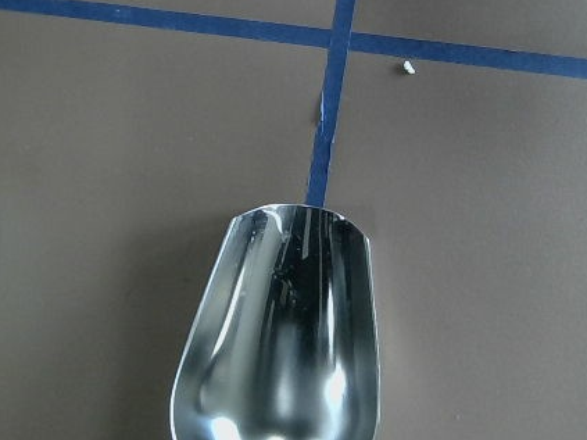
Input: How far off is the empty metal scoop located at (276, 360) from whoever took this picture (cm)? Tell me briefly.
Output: The empty metal scoop located at (276, 360) has a depth from the camera of 31.4 cm.
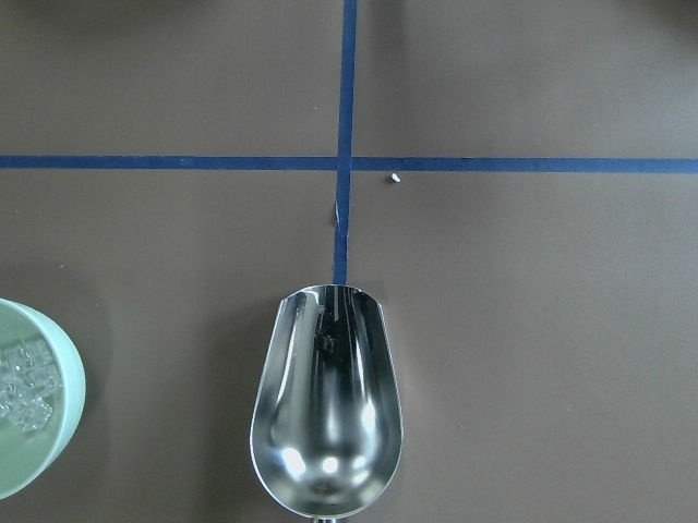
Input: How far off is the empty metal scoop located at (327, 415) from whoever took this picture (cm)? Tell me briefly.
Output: The empty metal scoop located at (327, 415) has a depth from the camera of 33.4 cm.
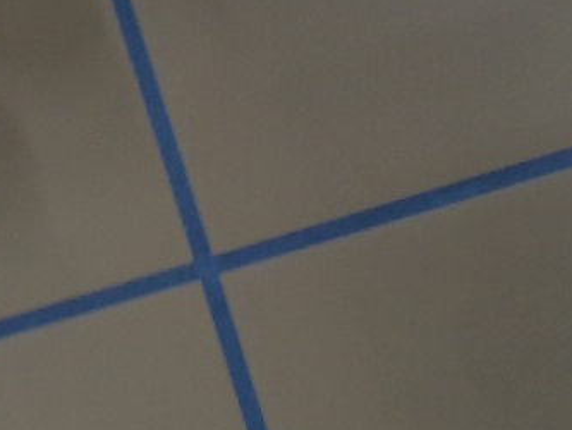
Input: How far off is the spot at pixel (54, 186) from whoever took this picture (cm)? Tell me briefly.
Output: The spot at pixel (54, 186) has a depth from the camera of 40.3 cm.
